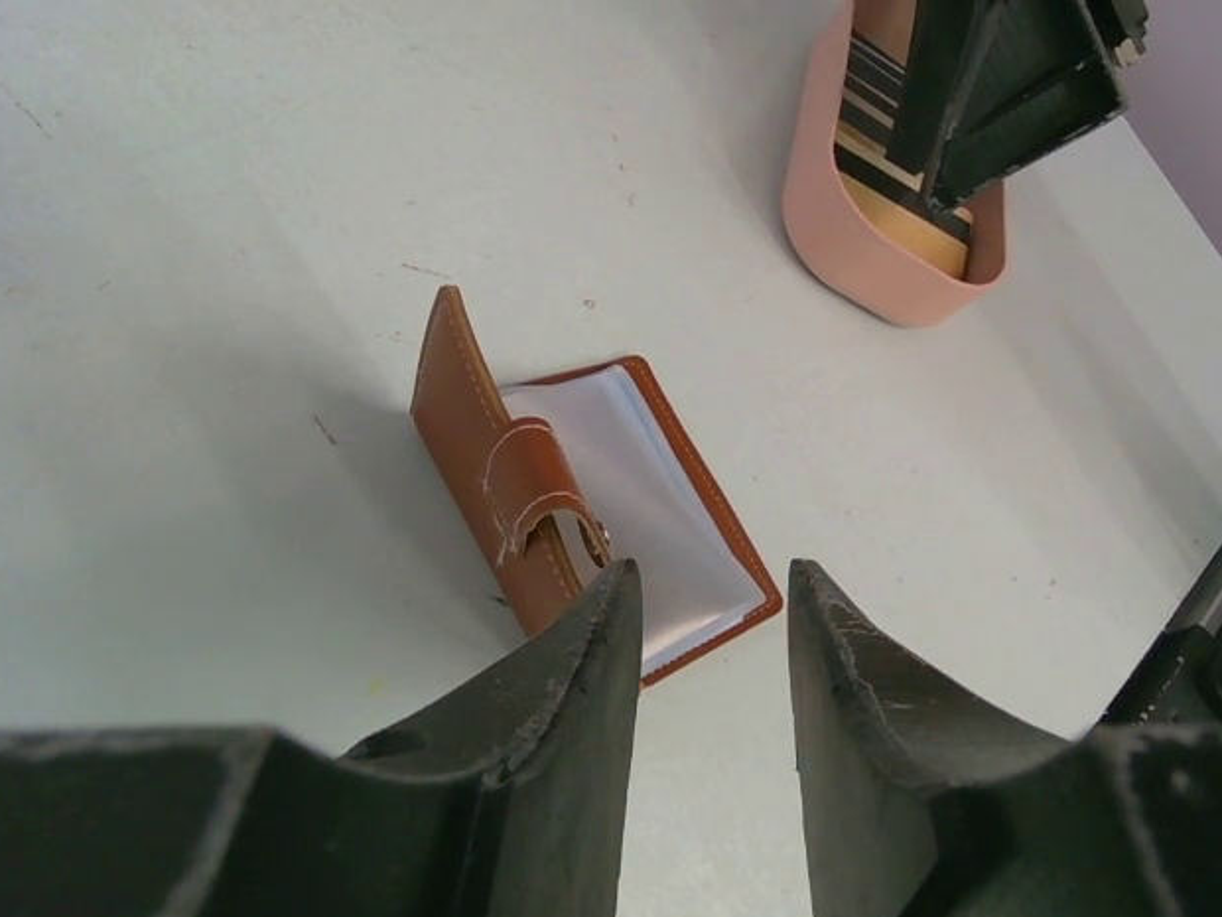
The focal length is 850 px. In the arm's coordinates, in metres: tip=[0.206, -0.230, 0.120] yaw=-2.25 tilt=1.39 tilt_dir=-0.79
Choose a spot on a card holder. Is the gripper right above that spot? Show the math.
Card holder: pixel (541, 462)
Going straight down, the gripper lands at: (511, 706)
Gap right in the image ≈ -0.018 m, after correcting for the viewing angle (in raw pixels, the point is right of the landing spot)
Gap up in the image ≈ 0.042 m
Image right, in the arm's axes = (cos(yaw), sin(yaw)) = (cos(-2.25), sin(-2.25)) = (-0.628, -0.778)
Image up, in the arm's axes = (-sin(yaw), cos(yaw)) = (0.778, -0.628)
Move = gap right × image right + gap up × image up = -0.018 × (-0.628, -0.778) + 0.042 × (0.778, -0.628) = (0.044, -0.012) m
Target = tip + move = (0.206, -0.230) + (0.044, -0.012) = (0.250, -0.242) m
Distance to move = √(0.044² + (-0.012)²) = 0.046 m
Lined up (within 0.02 m)? 0.046 ≥ 0.02, so no
